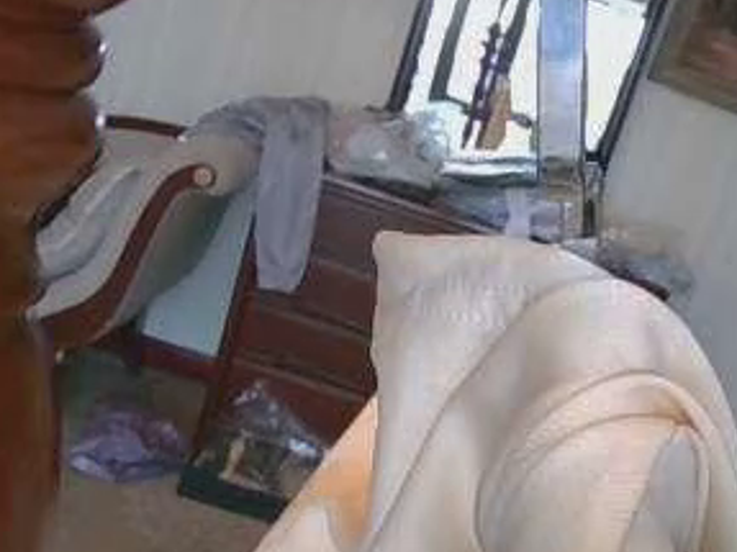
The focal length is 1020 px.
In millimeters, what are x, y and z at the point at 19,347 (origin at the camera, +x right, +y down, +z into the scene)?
(-83, 18, 255)

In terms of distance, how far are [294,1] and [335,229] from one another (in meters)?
0.816

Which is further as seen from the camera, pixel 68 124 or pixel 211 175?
pixel 211 175

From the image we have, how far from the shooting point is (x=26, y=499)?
25.9 centimetres

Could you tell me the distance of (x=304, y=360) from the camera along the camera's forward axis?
9.767 feet

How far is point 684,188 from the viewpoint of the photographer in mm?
3214

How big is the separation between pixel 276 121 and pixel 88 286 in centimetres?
66.6

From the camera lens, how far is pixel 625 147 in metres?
3.212

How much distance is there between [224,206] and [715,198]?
1.556 meters

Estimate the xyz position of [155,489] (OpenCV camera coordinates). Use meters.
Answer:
(-0.568, 0.579, 2.787)

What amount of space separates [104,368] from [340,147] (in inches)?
46.25

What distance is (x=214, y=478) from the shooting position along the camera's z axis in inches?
112.38

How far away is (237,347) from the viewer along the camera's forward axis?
9.814 feet

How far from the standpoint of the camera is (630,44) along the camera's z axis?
10.240 ft

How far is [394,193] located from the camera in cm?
289.4

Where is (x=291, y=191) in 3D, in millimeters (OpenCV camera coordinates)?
(-199, -223, 2833)

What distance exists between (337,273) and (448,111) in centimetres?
67.7

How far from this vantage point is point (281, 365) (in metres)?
2.987
